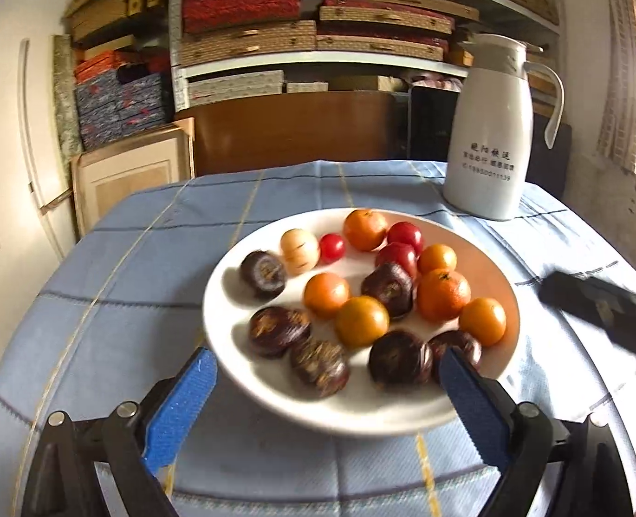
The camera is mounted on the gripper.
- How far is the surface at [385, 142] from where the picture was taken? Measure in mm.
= 1100
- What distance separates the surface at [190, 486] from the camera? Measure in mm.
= 118
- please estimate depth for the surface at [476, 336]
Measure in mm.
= 172
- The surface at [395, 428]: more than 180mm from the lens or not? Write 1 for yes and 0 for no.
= 0
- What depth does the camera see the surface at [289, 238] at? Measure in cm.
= 25.6
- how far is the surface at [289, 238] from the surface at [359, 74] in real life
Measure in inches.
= 44.4
